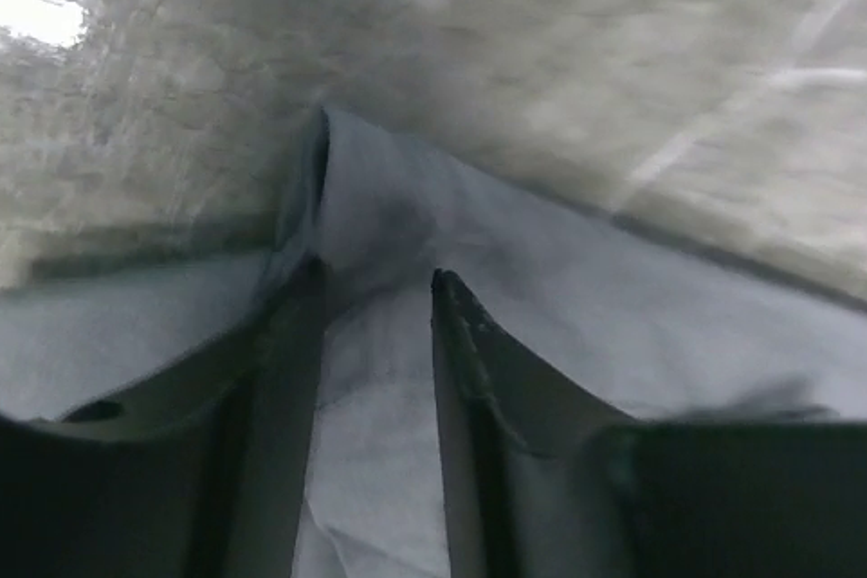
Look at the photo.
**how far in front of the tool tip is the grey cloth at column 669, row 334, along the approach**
0.010 m

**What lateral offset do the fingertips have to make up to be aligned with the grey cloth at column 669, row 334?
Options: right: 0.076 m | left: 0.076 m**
right: 0.076 m

